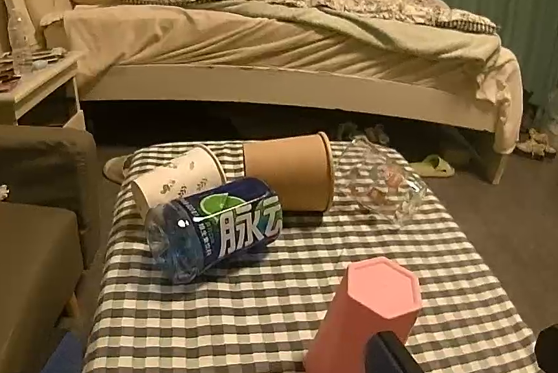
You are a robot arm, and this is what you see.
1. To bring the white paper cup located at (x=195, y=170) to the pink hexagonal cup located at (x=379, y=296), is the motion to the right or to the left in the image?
right
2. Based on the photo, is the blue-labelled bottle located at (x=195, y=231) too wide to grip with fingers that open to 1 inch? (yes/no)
Yes.
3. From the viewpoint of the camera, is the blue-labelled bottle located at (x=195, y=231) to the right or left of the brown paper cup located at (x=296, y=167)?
left
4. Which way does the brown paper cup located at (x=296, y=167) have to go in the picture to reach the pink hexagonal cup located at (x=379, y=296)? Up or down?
down
